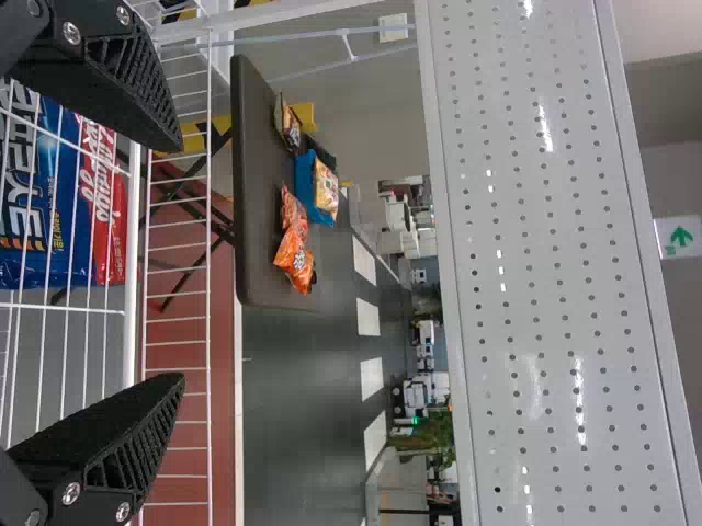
Of the blue packet at (308, 185) and the dark tabletop at (257, 174), the one nearer the lens is the dark tabletop.
Of the surface at (645, 478) and the surface at (33, 102), the one nearer the lens is the surface at (645, 478).
Of the surface at (544, 471) and the surface at (115, 264), the one nearer the lens is the surface at (544, 471).
Of the surface at (385, 58) and the surface at (40, 243), the one nearer the lens is the surface at (40, 243).
From where the picture was taken, the surface at (557, 116) is about 41.6cm away.
A string stretched from the dark tabletop at (257, 174) to the blue packet at (308, 185) would measure 34.3cm.
The surface at (645, 478) lies at a distance from the surface at (33, 102) of about 65.6cm.
